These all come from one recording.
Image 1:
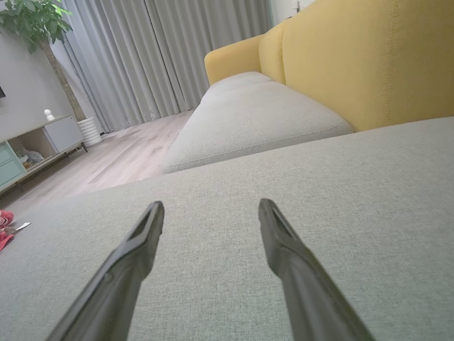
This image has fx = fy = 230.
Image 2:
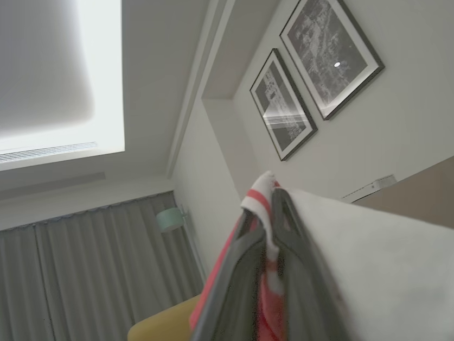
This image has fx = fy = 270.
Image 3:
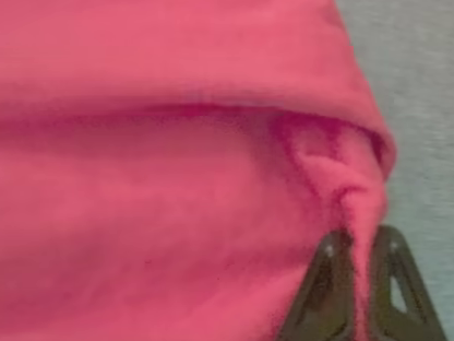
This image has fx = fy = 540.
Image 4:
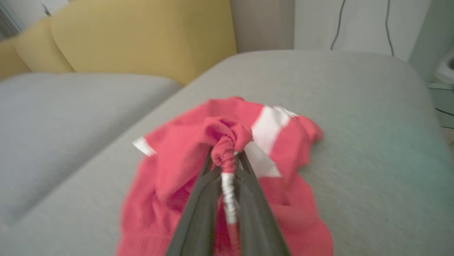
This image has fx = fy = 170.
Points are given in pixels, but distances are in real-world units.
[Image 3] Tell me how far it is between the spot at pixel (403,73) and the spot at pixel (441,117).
Just about 0.02 m.
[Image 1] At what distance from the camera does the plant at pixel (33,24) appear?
Close to 2.57 m.
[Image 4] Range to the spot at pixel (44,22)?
Estimated at 1.07 m.
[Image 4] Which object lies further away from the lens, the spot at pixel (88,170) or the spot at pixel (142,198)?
I think the spot at pixel (88,170).
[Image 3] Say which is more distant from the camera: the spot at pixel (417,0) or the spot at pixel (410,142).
The spot at pixel (417,0), it's more distant.
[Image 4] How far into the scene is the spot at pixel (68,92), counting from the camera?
That's 0.64 m.
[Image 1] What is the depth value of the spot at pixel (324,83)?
Approximately 0.86 m.
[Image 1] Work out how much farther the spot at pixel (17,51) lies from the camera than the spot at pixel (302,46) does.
The spot at pixel (17,51) sits 1.53 m further back.
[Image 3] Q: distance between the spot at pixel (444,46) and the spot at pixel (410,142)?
Close to 0.05 m.
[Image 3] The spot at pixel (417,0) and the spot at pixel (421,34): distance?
It's about 0.02 m.
